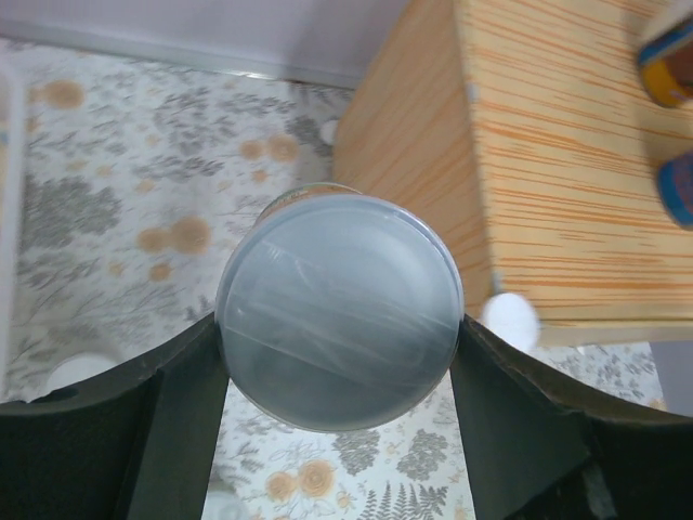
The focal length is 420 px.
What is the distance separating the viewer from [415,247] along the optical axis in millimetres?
123

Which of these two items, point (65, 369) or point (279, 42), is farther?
point (279, 42)

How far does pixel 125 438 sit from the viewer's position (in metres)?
0.074

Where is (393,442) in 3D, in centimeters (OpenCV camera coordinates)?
(5.5, 21.6, 51.3)

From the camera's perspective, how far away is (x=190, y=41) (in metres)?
0.556

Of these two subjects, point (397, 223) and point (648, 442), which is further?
point (397, 223)

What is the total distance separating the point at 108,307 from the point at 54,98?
10.07 inches

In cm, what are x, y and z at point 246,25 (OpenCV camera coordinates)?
(-13.3, -31.1, 54.0)

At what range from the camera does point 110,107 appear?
0.502 meters

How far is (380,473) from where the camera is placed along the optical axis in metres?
0.498

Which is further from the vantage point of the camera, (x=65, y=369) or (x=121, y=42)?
(x=121, y=42)

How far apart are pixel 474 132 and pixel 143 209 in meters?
0.384

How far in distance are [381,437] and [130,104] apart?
1.672 feet

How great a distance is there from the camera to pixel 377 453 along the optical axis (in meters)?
0.503

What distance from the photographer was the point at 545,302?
0.877ft

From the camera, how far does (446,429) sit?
0.542 metres

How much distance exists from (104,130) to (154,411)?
51.4cm

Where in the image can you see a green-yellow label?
[316, 191]
